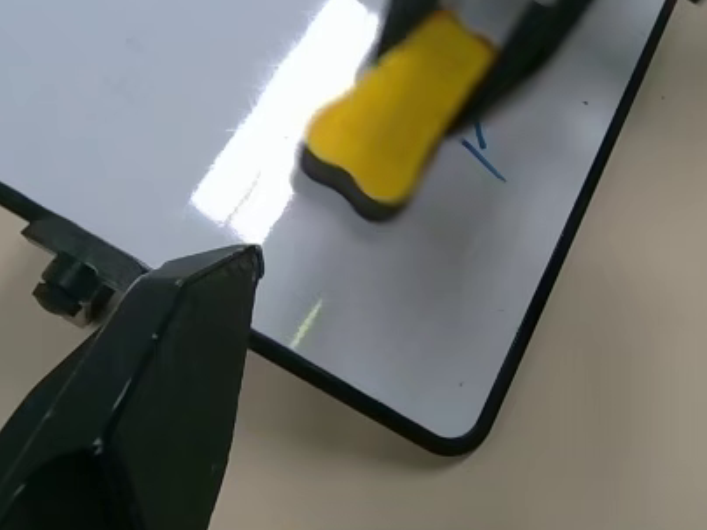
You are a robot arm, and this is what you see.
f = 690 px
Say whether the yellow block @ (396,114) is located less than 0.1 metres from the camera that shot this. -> No.
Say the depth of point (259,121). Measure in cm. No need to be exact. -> 20
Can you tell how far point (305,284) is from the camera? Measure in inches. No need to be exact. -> 8
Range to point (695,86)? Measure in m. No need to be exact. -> 0.24
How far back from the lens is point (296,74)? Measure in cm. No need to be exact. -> 21
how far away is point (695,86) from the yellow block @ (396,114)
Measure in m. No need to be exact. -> 0.12
